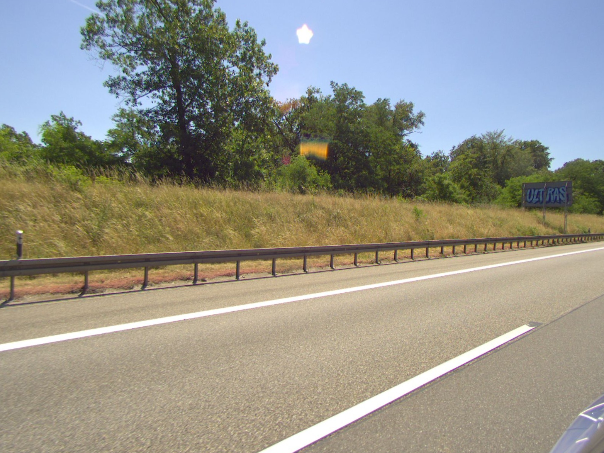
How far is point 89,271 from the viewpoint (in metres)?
9.45

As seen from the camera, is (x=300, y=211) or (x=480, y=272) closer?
(x=480, y=272)

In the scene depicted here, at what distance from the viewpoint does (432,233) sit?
22.0m

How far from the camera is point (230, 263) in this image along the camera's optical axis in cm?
1229

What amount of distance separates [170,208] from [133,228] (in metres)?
3.09

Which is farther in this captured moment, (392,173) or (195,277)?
(392,173)

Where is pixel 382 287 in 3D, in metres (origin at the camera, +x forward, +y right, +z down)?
(9.24, 1.91, 1.39)

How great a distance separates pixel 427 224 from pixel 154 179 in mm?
17562

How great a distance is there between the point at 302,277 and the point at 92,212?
6497 mm

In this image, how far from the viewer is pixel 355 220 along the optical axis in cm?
1984

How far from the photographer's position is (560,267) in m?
13.9

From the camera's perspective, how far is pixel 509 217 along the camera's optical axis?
114ft

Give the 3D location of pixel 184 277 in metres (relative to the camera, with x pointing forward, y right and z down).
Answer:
(9.90, -3.07, 1.29)

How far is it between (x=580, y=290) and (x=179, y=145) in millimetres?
24901

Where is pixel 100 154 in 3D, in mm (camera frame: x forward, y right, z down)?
(21783, -11715, -4024)

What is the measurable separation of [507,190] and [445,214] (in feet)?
162

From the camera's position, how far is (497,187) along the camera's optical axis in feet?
247

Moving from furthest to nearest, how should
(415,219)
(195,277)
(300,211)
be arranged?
(415,219), (300,211), (195,277)

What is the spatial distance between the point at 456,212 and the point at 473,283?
19.5 m

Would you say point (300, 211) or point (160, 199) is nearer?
point (160, 199)

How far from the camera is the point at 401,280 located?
10.8 metres

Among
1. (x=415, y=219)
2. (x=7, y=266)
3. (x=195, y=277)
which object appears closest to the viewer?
(x=7, y=266)

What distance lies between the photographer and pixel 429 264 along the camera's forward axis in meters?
14.6
